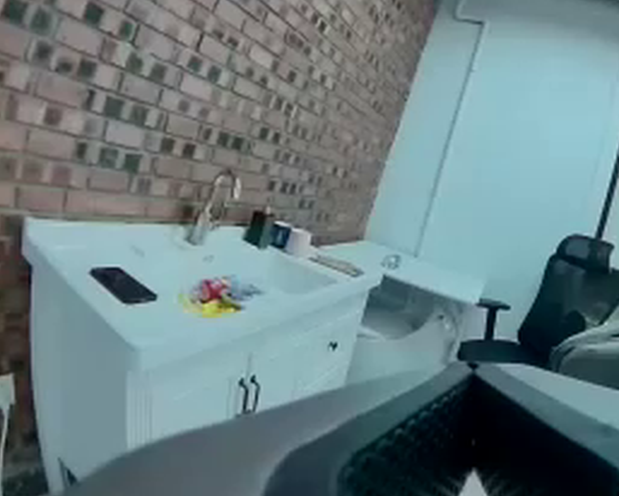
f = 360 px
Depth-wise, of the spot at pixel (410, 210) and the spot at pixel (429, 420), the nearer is the spot at pixel (429, 420).
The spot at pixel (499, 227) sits 193 cm from the camera.
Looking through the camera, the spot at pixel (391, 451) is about 8 cm away.
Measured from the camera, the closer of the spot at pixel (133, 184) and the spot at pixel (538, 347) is the spot at pixel (133, 184).
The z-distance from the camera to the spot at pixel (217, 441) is 8 cm.
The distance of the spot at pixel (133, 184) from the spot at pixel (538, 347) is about 192 cm.
